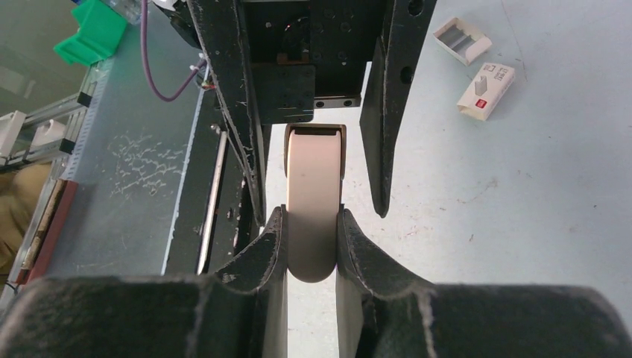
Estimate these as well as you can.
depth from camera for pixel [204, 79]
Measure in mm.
567
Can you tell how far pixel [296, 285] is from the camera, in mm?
358
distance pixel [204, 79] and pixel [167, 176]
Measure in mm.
183
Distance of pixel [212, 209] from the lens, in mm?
453
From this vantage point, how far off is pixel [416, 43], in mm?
159
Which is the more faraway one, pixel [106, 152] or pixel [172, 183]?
pixel [106, 152]
